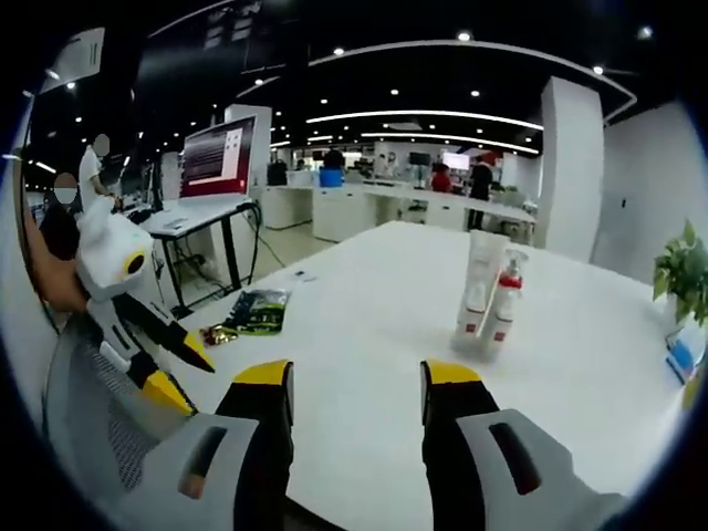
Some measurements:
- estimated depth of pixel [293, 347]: 34 cm.
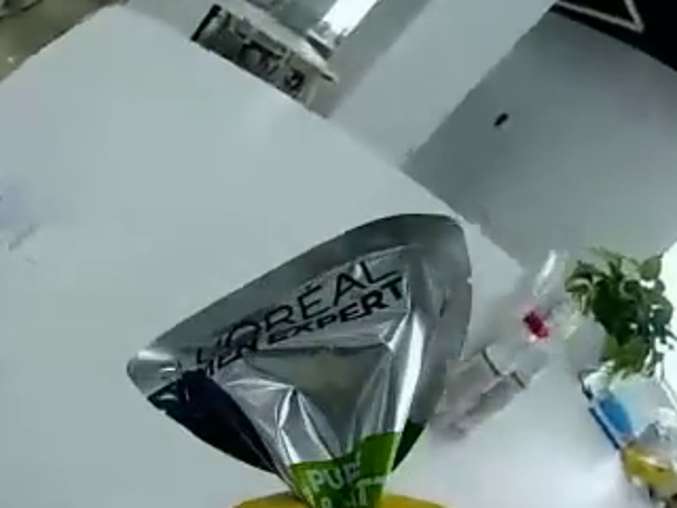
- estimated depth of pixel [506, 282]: 118 cm.
